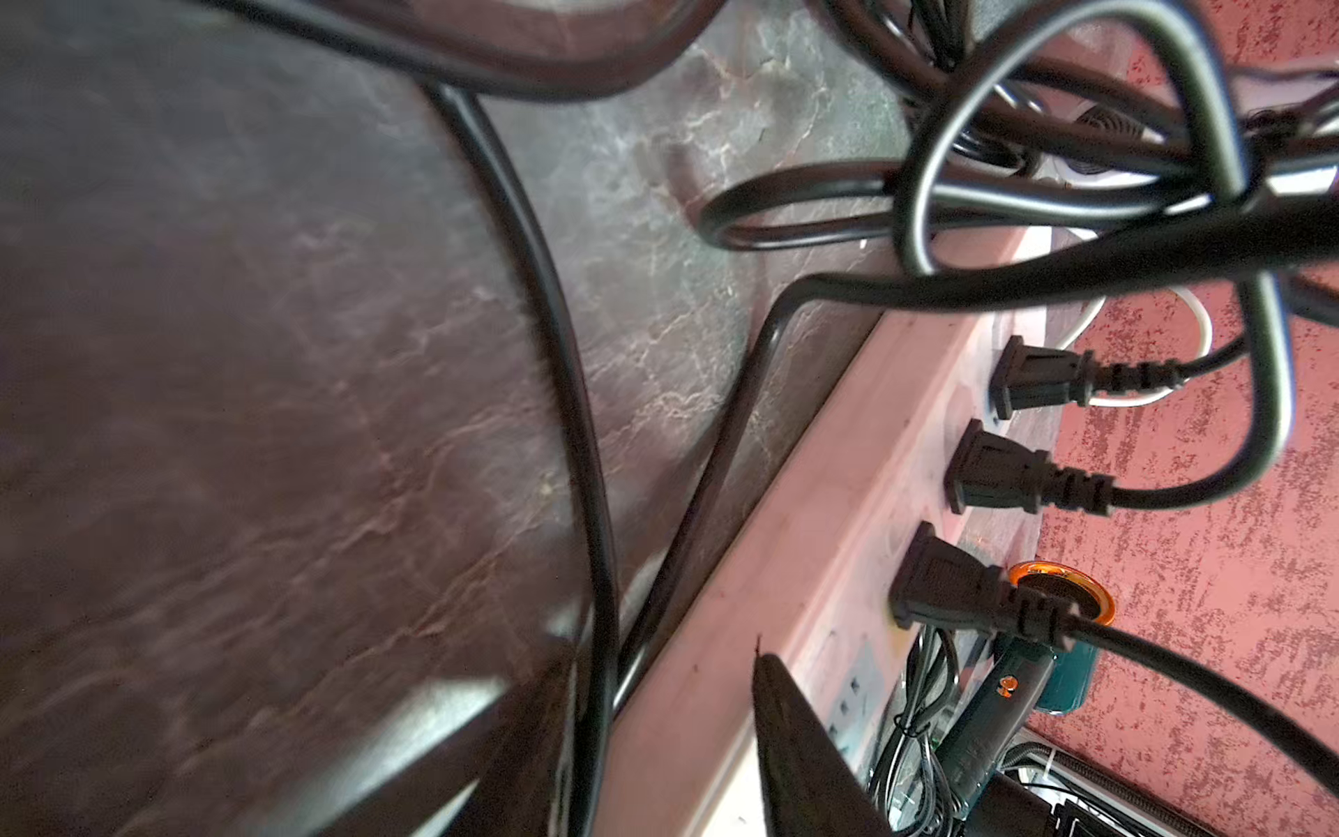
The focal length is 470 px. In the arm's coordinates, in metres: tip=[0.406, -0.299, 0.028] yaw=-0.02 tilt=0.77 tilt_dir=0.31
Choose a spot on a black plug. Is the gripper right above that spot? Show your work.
Black plug: at (1001, 475)
Where the gripper would land: (627, 648)
Error right in the image ≈ 0.117 m
Error up in the image ≈ 0.018 m
Image right, in the arm's axes = (cos(yaw), sin(yaw)) = (cos(-0.02), sin(-0.02)) = (1.000, -0.020)
Image up, in the arm's axes = (-sin(yaw), cos(yaw)) = (0.020, 1.000)
Move = error right × image right + error up × image up = 0.117 × (1.000, -0.020) + 0.018 × (0.020, 1.000) = (0.117, 0.016) m
New position = tip + move = (0.406, -0.299) + (0.117, 0.016) = (0.523, -0.283) m
Distance to move = √(0.117² + 0.016²) = 0.118 m
Lined up (within 0.02 m)? 0.118 ≥ 0.02, so no
